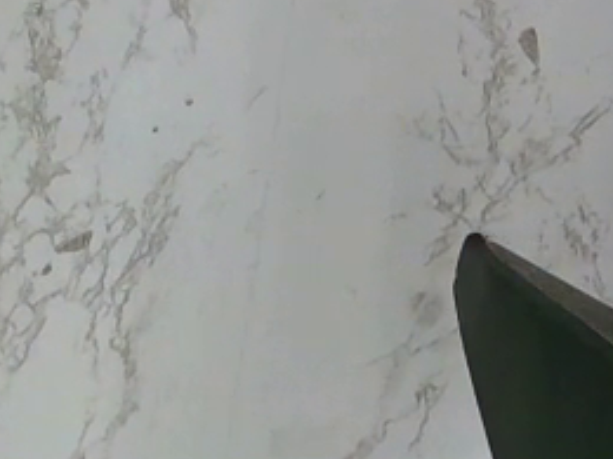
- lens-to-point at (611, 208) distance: 32cm
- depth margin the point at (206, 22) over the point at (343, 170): 6cm
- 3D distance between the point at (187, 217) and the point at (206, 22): 10cm
